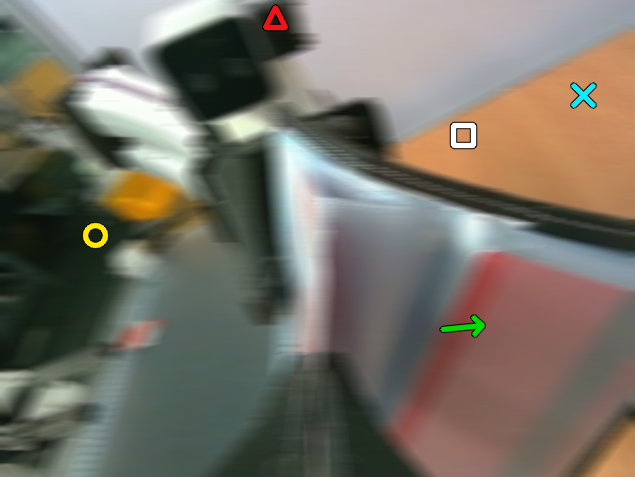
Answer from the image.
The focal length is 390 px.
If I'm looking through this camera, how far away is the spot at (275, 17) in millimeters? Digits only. 153
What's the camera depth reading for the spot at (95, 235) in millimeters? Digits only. 3661
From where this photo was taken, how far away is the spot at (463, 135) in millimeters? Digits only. 593
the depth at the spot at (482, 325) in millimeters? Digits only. 101
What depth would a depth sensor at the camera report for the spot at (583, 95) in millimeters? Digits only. 517
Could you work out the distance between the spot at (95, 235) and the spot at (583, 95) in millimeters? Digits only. 3985
